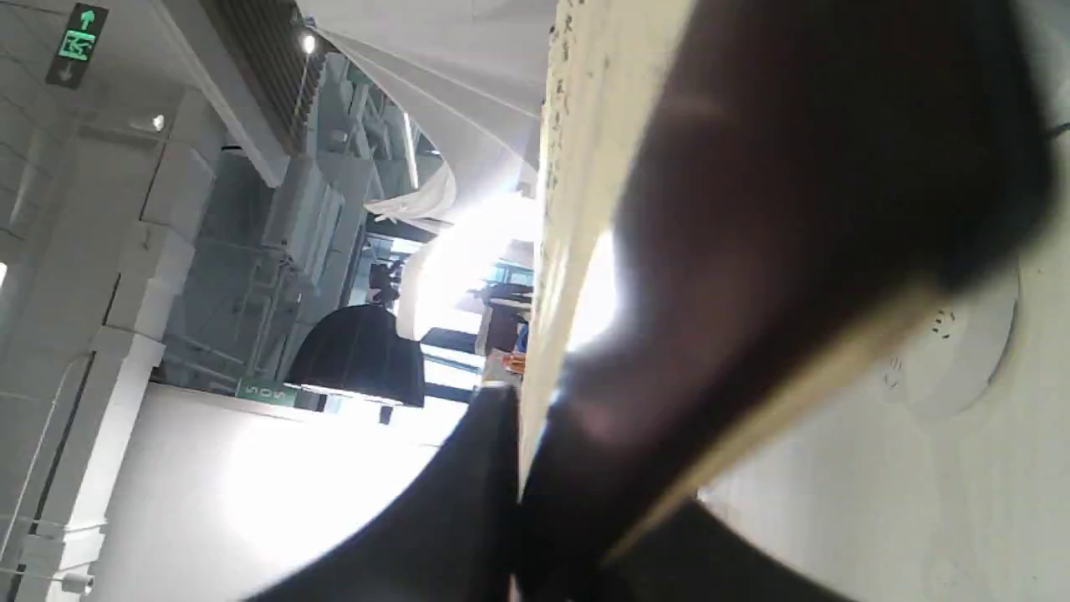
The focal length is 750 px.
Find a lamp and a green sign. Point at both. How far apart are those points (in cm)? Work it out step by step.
Lamp: pixel (354, 360), depth ≈ 420.4 cm
Green sign: pixel (257, 390), depth ≈ 509.7 cm
Gap in the image plane ≈ 92.5 cm
Depth gap = 509.7 - 420.4 = 89.3 cm
Total distance = √(gap in the image plane² + depth gap²) = √(92.5² + 89.3²) = 128.6 cm
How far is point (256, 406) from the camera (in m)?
4.573
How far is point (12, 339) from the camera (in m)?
4.286
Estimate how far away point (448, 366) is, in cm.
486.2
